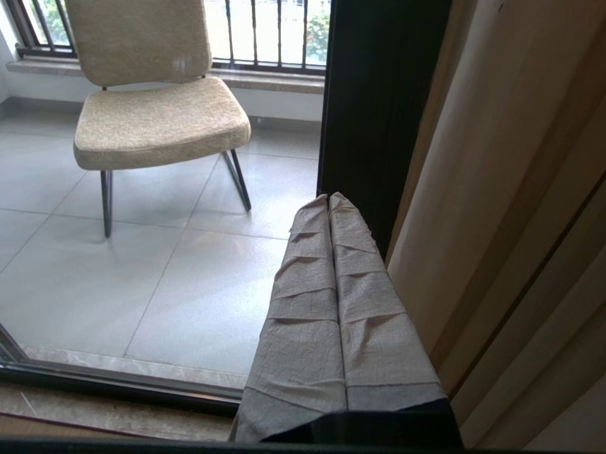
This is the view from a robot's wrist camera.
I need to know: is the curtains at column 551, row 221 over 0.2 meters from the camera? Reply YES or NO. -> YES.
